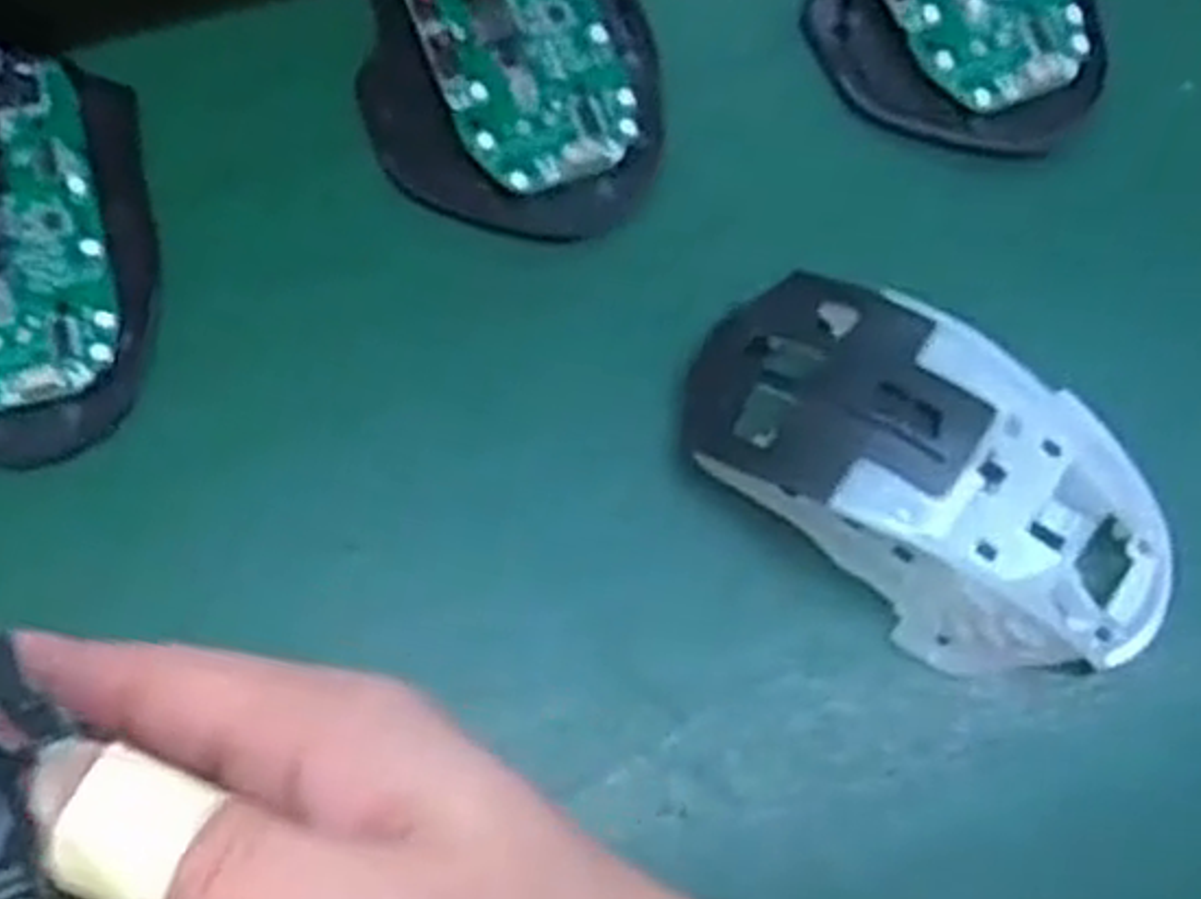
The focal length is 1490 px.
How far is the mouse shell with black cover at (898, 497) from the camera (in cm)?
33.9
